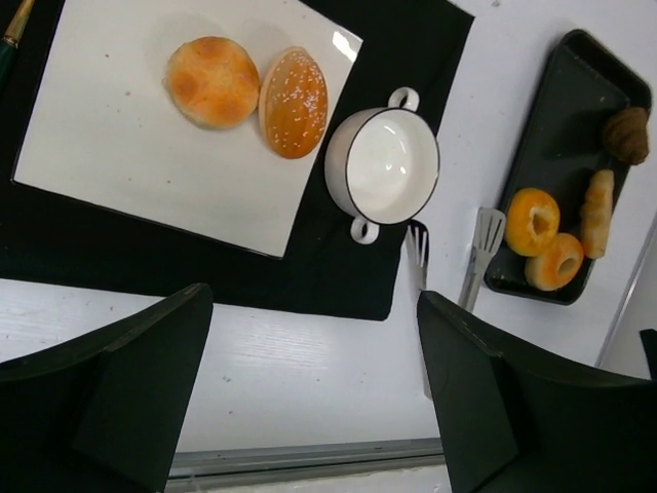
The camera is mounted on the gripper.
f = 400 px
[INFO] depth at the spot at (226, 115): 30.6cm
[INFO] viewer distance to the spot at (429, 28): 40.3cm
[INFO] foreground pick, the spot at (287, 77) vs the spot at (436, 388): the spot at (436, 388)
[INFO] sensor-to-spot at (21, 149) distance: 27.3cm
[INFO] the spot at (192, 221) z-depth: 34.0cm
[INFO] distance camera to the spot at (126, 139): 30.4cm
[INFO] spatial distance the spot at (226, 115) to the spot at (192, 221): 9.3cm
